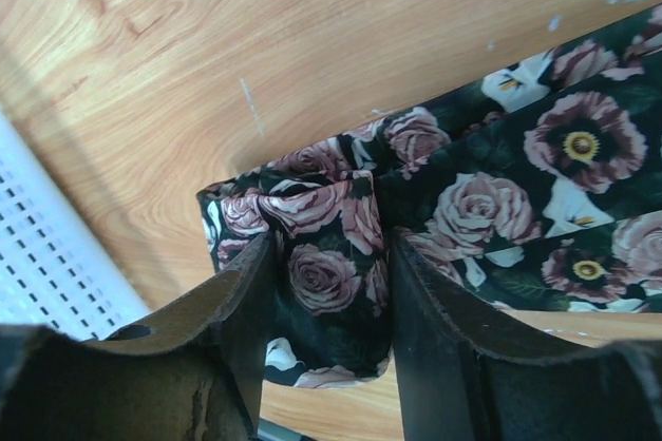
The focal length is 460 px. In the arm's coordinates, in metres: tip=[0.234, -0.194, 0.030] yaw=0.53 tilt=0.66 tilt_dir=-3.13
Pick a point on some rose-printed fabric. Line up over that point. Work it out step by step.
Rose-printed fabric: at (573, 181)
Going straight down, the gripper lands at: (333, 245)
Error right in the picture ≈ 0.060 m
Error up in the picture ≈ 0.044 m
Picture right, in the arm's axes = (cos(yaw), sin(yaw)) = (cos(0.53), sin(0.53)) = (0.863, 0.506)
Picture up, in the arm's axes = (-sin(yaw), cos(yaw)) = (-0.506, 0.863)
Move = error right × picture right + error up × picture up = 0.060 × (0.863, 0.506) + 0.044 × (-0.506, 0.863) = (0.030, 0.068) m
Target = tip + move = (0.234, -0.194) + (0.030, 0.068) = (0.264, -0.126) m
Distance to move = √(0.030² + 0.068²) = 0.074 m
Lined up before moving (within 0.02 m)? 0.074 ≥ 0.02, so no
